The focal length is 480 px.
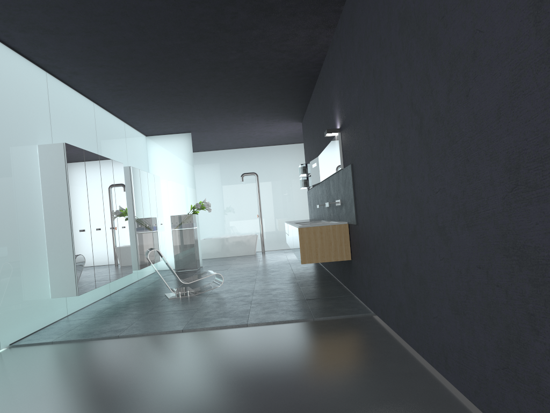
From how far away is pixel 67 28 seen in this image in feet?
19.3

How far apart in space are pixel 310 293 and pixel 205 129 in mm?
7148

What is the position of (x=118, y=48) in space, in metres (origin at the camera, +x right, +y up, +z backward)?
(-2.18, 2.36, -6.66)

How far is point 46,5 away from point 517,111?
510 cm

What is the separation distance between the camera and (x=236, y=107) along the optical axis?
35.7ft

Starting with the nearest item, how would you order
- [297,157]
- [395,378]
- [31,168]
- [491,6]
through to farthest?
[491,6], [395,378], [31,168], [297,157]

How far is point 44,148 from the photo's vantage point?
6844 mm

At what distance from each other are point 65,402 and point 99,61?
518 centimetres

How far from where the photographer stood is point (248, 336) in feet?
17.0

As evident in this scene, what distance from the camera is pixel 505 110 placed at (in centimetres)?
225

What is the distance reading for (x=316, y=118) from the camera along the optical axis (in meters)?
9.79

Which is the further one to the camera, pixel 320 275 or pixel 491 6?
pixel 320 275

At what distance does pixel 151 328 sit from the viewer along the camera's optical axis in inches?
233

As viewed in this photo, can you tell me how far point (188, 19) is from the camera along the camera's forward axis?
592 centimetres

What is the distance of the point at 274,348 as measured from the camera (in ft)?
15.2

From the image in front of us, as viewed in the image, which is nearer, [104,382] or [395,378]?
[395,378]

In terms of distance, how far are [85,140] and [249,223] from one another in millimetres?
9012

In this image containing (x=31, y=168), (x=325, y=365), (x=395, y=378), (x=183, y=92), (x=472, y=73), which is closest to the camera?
(x=472, y=73)

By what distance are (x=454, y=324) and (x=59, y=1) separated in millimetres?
5075

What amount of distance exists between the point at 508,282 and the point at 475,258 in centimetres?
37

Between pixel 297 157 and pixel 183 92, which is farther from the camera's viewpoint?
pixel 297 157

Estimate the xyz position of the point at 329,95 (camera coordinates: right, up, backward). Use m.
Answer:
(0.89, 1.98, -7.76)

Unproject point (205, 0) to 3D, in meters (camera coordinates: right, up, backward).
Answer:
(-0.80, 2.47, -5.46)
